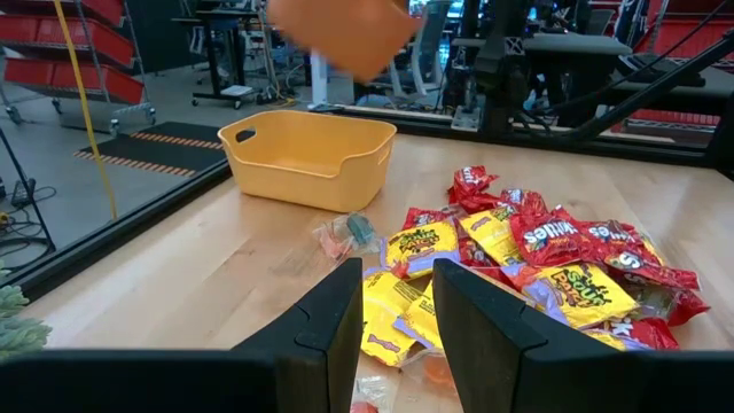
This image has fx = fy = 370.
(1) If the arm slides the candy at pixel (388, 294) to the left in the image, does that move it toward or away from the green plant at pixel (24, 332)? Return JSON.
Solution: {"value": "toward"}
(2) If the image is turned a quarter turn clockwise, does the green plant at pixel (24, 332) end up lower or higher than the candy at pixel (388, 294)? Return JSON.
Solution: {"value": "higher"}
